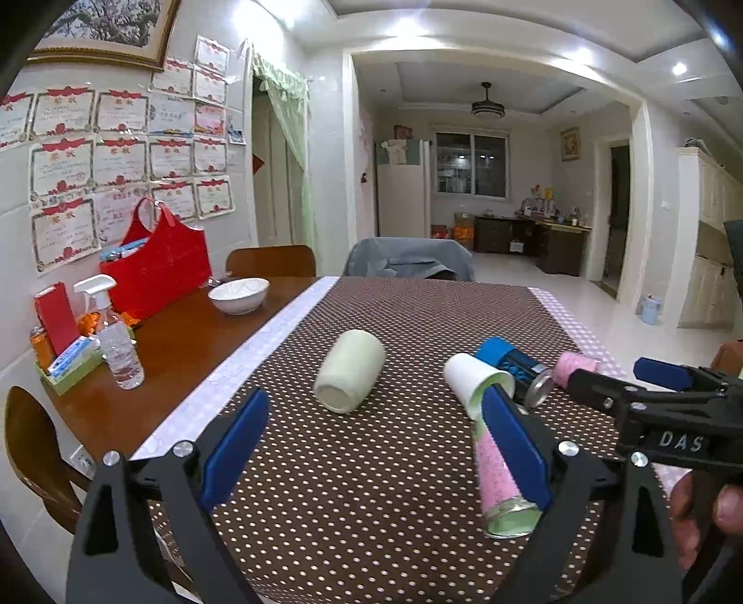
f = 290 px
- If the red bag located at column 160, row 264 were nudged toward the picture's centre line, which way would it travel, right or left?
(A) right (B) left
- A
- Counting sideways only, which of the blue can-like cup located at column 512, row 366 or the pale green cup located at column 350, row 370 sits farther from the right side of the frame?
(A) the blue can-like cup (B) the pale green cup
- B
